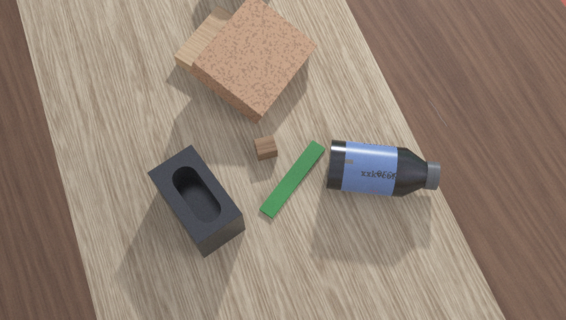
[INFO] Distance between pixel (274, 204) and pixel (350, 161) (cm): 10
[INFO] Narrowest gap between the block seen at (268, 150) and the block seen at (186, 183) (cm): 6
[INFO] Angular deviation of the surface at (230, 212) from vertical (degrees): 90
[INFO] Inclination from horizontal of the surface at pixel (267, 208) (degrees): 1
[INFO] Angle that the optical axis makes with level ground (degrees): 68
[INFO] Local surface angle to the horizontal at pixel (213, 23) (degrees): 0
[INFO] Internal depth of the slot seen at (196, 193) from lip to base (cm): 3
